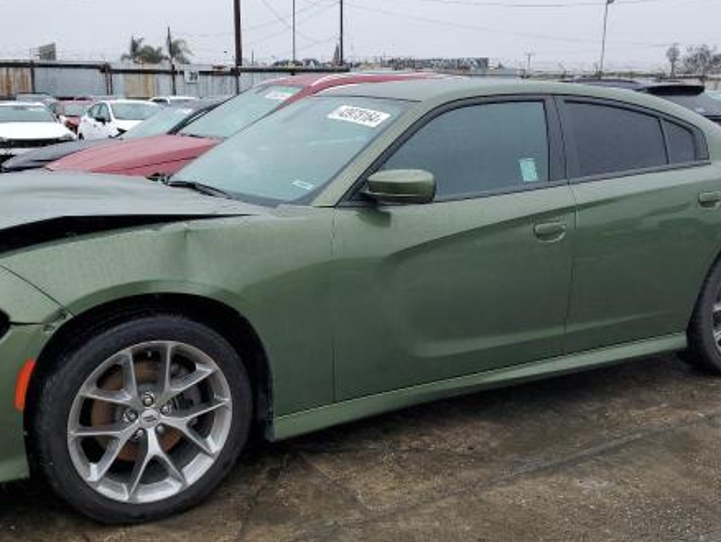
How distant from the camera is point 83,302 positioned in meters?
2.75

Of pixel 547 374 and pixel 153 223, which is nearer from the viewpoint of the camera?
pixel 153 223

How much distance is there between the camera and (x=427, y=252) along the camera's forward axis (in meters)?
3.43

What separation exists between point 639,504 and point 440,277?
114 cm

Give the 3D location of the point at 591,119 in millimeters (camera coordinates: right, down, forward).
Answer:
(1079, -706, 4091)

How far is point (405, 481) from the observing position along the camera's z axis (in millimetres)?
3383

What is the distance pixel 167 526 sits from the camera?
2998 mm

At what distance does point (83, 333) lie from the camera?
282 centimetres

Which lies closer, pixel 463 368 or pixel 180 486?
pixel 180 486

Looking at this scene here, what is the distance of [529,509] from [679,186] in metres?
1.86

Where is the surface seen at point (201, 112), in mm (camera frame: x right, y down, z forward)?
(-1631, -1619, 8831)

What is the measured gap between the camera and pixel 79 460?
9.33 feet

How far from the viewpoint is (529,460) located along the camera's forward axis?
3623mm

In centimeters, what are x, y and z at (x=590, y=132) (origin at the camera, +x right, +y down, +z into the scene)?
(106, -64, 406)

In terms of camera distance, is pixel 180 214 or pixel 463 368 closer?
pixel 180 214

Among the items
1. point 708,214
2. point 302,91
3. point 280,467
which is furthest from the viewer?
point 302,91

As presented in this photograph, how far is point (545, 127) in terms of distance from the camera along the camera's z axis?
3.93 metres

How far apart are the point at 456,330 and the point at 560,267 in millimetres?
595

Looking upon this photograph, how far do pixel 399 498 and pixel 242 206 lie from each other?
1.27 metres

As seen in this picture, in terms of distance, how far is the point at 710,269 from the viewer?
4413 millimetres

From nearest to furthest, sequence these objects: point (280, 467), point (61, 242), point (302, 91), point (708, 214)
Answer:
point (61, 242)
point (280, 467)
point (708, 214)
point (302, 91)

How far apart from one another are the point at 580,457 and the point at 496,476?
44 centimetres

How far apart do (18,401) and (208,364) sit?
64 centimetres
